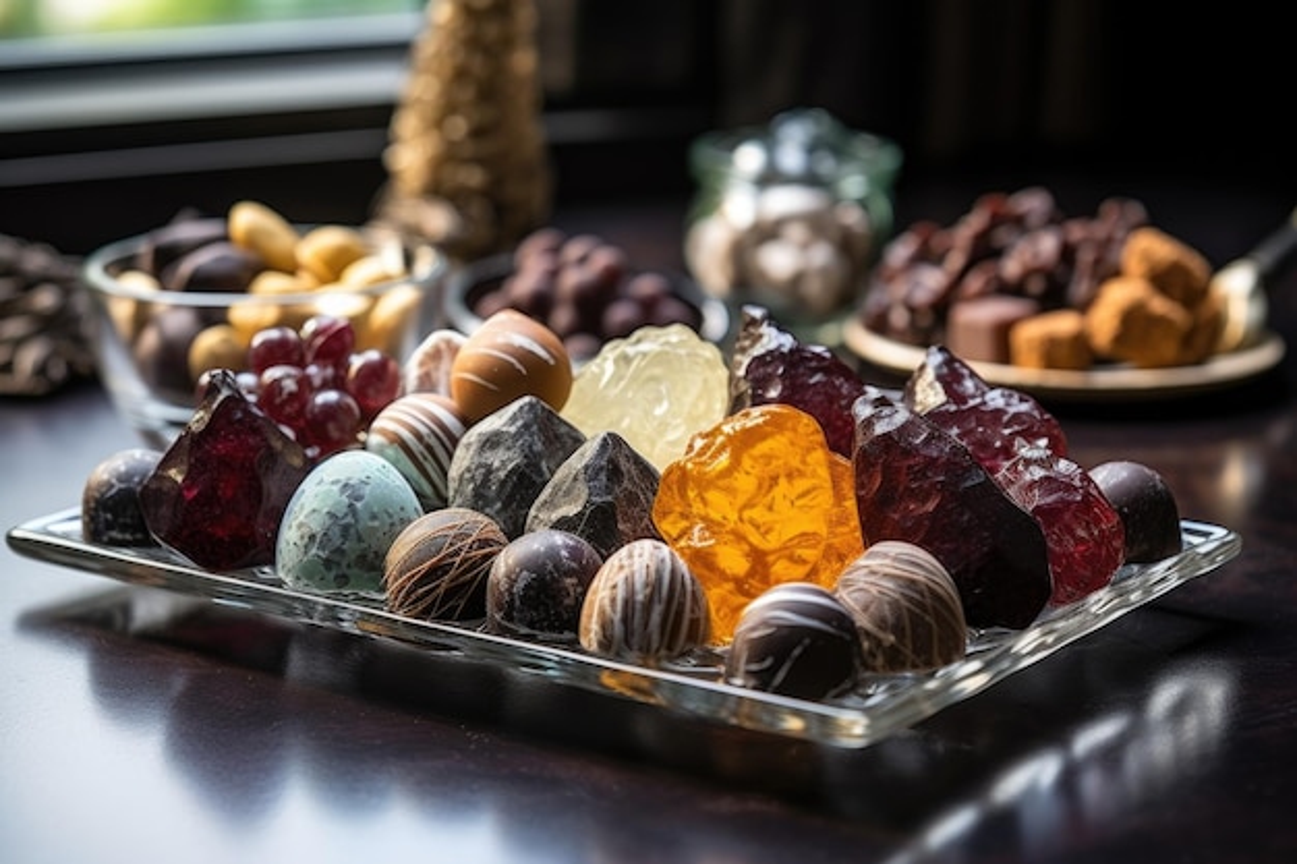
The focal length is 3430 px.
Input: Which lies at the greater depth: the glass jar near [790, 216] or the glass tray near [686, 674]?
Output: The glass jar
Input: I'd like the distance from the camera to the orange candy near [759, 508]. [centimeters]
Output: About 80.4 cm
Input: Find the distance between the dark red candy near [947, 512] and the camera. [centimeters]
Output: About 79.9 cm
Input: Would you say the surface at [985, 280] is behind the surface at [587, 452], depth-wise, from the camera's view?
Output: Yes
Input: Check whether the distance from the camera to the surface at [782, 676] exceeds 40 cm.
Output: Yes
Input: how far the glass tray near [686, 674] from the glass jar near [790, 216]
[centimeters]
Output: About 49.4 cm
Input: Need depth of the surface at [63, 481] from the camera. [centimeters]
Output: About 102.8 cm
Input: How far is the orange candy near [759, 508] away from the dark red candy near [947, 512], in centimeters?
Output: About 4.4 cm
